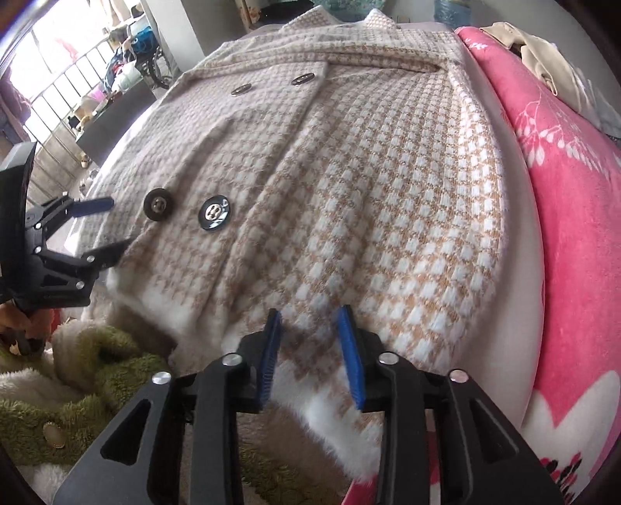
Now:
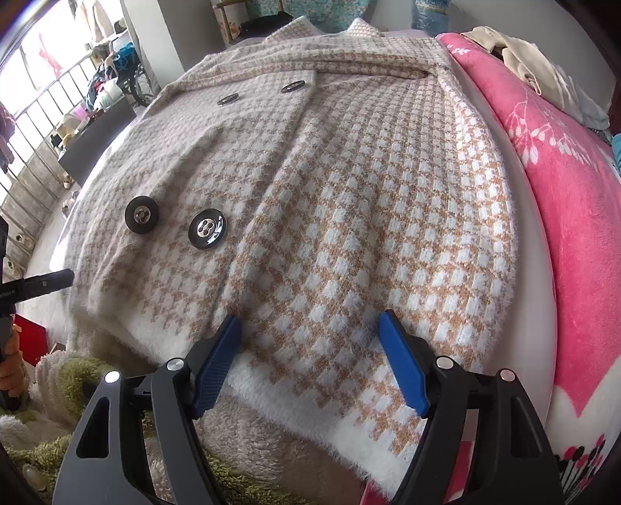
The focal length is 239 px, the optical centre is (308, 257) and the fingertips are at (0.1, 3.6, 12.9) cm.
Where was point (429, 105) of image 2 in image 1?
[436, 99]
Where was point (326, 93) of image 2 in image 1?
[335, 85]
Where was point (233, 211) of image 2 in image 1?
[238, 197]
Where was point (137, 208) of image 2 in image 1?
[155, 199]
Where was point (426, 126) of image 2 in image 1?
[430, 121]
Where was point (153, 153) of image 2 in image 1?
[170, 140]
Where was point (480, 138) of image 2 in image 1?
[481, 134]
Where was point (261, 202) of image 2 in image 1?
[262, 190]
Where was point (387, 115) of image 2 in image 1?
[392, 110]
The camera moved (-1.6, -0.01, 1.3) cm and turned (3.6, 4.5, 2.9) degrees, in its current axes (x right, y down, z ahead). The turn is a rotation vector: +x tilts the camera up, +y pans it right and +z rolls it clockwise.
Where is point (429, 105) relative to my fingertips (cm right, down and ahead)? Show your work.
In image 1: (436, 99)
Lens distortion: large, but it mostly cancels out here
Without the rotation = (436, 99) rotated by (-3.6, -4.5, -2.9) degrees = (401, 120)
Shift in x = 401 - 429 = -28 px
Pixels from centre = 401 - 308 = 93 px
Depth = (focal length * move right - pixels from centre * move ahead) / shift = (239 * (-1.6) - 93 * 1.3) / (-28) = (-382.4 - 120.9) / (-28) = -503.3 / (-28) = 18.0 cm
Right of the camera: about 12.1 cm
Down from the camera: about -15.2 cm
From the fingertips = (right, down, depth) - fingertips = (12.1, -15.2, 18.0) - (0.1, 3.6, 12.9) = (12.0, -18.8, 5.1) cm
Would closing now pinch that exact spot? no
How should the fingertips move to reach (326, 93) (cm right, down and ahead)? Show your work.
In image 1: (335, 85)
Lens distortion: large, but it mostly cancels out here
Without the rotation = (335, 85) rotated by (-3.6, -4.5, -2.9) degrees = (307, 107)
Shift in x = 307 - 326 = -19 px
Pixels from centre = 307 - 308 = -1 px
Depth = (focal length * move right - pixels from centre * move ahead) / shift = (239 * (-1.6) - (-1) * 1.3) / (-19) = (-382.4 - (-1.3)) / (-19) = -381.1 / (-19) = 20.1 cm
Right of the camera: about 1.9 cm
Down from the camera: about -16.6 cm
From the fingertips = (right, down, depth) - fingertips = (1.9, -16.6, 20.1) - (0.1, 3.6, 12.9) = (1.8, -20.2, 7.2) cm
Would closing now pinch that exact spot? no
